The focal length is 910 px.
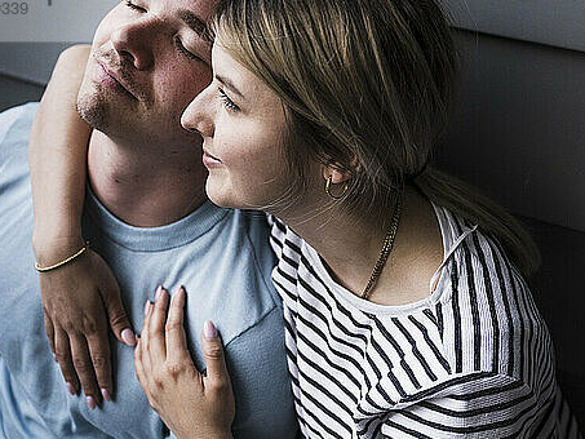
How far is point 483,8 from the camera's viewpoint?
118cm

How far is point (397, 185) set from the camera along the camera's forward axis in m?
1.09

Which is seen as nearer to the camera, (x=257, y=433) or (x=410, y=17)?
(x=410, y=17)

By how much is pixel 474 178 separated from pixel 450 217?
22 centimetres

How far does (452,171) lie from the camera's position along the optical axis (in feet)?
4.39

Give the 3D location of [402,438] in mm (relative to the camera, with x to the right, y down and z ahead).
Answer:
(128, 255, 1059)

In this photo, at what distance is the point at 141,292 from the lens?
131 centimetres

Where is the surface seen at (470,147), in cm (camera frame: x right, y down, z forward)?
(26, -10, 130)

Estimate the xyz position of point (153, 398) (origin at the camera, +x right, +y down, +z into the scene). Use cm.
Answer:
(-19, 24, 124)

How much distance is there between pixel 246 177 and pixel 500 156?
41cm

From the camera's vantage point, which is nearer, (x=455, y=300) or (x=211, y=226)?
(x=455, y=300)

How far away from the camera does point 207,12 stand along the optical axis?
3.73 feet

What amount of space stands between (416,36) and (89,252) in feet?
1.84

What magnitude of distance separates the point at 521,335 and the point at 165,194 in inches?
20.9

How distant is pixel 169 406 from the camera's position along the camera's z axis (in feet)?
3.99

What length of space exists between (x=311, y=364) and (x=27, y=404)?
1.67 feet

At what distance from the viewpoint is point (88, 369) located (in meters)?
1.30

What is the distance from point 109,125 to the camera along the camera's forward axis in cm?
116

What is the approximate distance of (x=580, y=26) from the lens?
44.0 inches

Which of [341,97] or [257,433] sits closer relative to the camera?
[341,97]

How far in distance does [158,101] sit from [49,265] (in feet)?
0.94
